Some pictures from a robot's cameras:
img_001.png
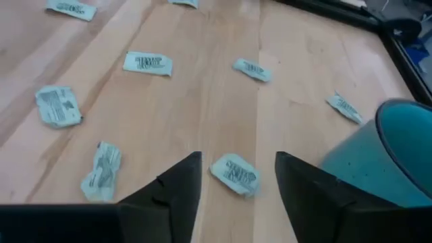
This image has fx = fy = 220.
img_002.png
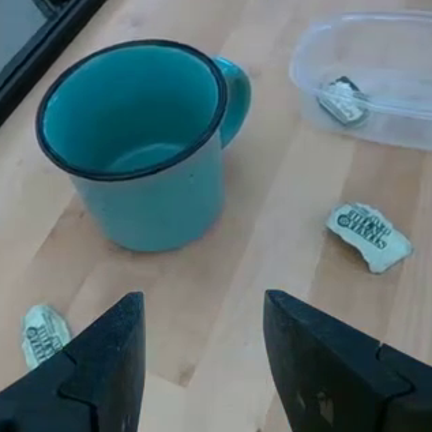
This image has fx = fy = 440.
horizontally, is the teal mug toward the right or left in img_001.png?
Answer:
right
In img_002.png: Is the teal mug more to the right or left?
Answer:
left
